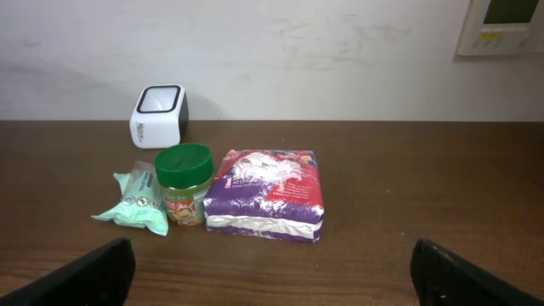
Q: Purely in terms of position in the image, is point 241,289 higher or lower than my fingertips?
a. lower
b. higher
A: a.
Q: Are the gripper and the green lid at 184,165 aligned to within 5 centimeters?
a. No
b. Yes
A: a.
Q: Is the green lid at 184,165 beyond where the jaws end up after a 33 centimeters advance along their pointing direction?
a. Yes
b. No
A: b.
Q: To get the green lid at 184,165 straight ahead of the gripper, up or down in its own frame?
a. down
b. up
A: a.
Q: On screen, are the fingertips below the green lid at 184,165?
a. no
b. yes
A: b.
